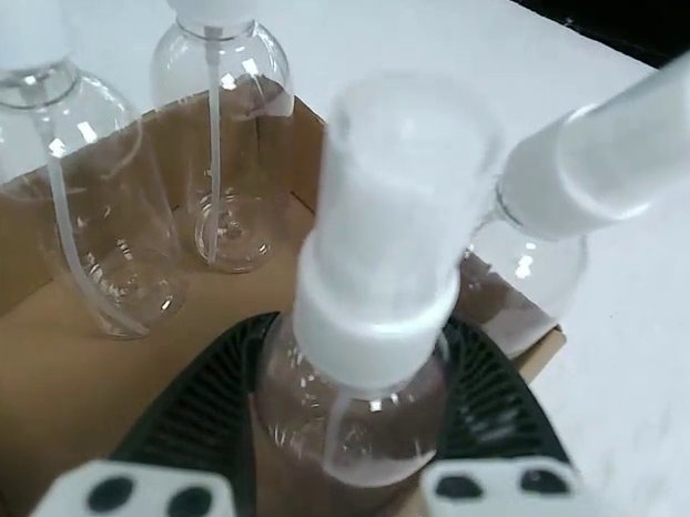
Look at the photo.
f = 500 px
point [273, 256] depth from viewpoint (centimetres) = 21.1
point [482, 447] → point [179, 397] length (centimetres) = 5.5
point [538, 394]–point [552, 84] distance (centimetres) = 18.7
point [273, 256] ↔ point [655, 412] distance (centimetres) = 16.4
